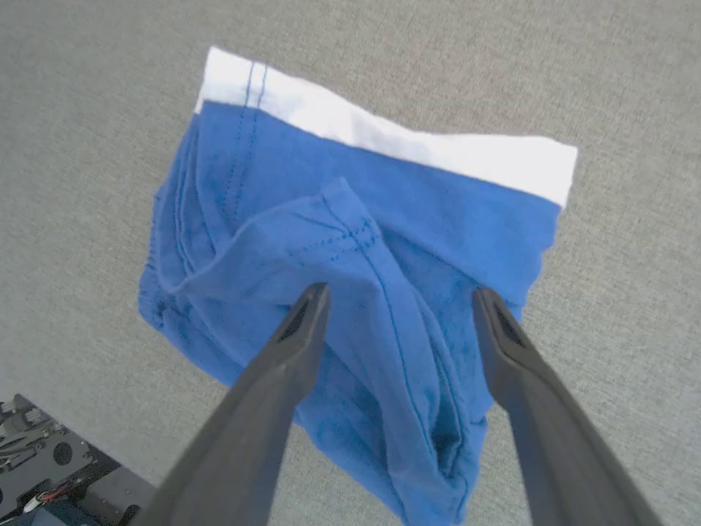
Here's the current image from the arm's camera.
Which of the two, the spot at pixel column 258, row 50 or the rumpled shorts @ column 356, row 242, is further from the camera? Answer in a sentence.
For the spot at pixel column 258, row 50 versus the rumpled shorts @ column 356, row 242, the deeper object is the spot at pixel column 258, row 50.
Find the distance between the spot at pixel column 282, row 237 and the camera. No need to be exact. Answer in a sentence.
From the lens, the spot at pixel column 282, row 237 is about 10 cm away.
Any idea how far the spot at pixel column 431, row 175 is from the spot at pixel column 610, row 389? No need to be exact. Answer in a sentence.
The spot at pixel column 431, row 175 and the spot at pixel column 610, row 389 sit about 12 cm from each other.
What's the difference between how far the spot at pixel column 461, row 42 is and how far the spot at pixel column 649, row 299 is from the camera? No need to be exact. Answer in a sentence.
Relative to the spot at pixel column 649, row 299, the spot at pixel column 461, row 42 is further back by 3 cm.
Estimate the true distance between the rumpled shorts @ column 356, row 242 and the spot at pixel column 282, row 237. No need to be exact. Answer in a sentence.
From the rumpled shorts @ column 356, row 242 to the spot at pixel column 282, row 237 it is 2 cm.
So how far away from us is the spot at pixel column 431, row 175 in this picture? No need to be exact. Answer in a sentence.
Seen from the camera, the spot at pixel column 431, row 175 lies at a depth of 15 cm.
